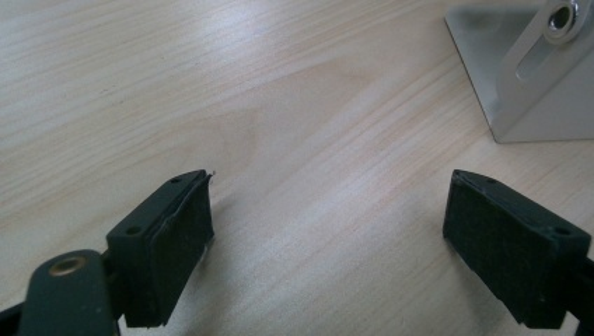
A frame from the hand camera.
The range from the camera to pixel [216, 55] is 0.146 meters.
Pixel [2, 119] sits 0.126 meters from the camera.
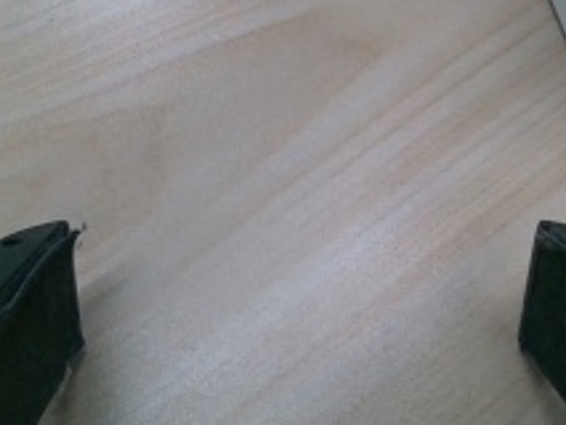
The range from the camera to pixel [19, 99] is 0.127 meters.
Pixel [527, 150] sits 0.128 meters from the camera.
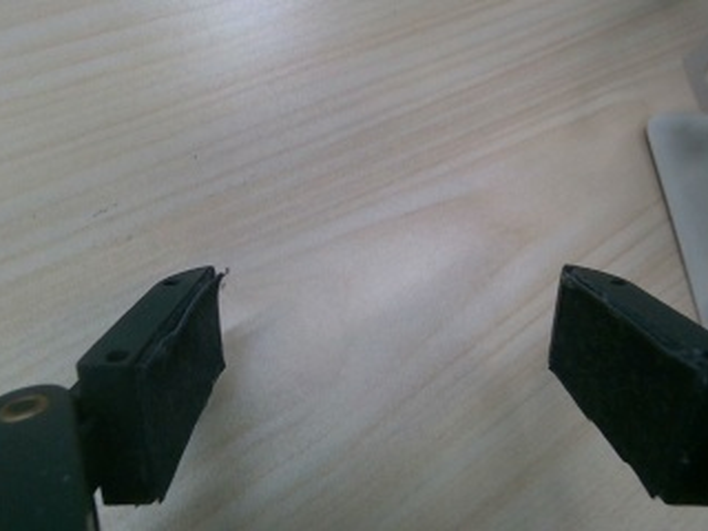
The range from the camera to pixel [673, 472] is 0.067 meters.
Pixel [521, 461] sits 0.112 meters from the camera.
